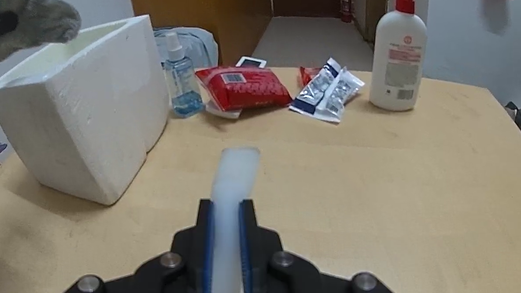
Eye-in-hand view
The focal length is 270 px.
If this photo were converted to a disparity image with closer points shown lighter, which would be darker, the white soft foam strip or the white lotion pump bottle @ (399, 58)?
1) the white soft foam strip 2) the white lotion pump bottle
2)
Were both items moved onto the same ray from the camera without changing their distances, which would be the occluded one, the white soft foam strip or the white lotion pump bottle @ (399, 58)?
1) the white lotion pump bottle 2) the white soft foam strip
1)
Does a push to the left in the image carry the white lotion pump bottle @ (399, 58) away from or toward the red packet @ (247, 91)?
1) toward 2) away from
1)
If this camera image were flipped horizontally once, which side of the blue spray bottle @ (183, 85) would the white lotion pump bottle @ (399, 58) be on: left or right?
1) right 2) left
2)
